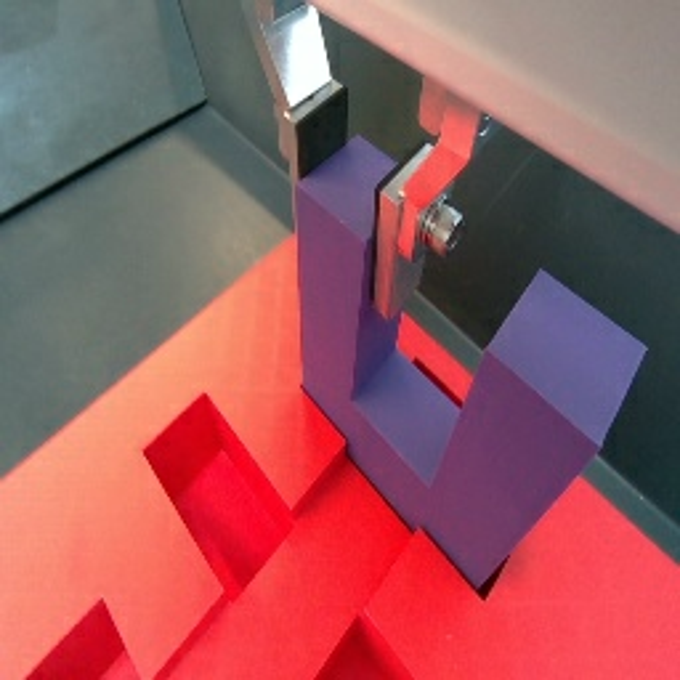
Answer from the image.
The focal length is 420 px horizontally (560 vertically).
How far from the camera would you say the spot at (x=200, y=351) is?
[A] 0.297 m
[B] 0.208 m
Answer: B
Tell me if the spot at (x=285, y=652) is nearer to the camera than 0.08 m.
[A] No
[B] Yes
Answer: A
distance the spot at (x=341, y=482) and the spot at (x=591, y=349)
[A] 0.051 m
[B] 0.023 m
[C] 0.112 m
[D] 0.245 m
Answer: C
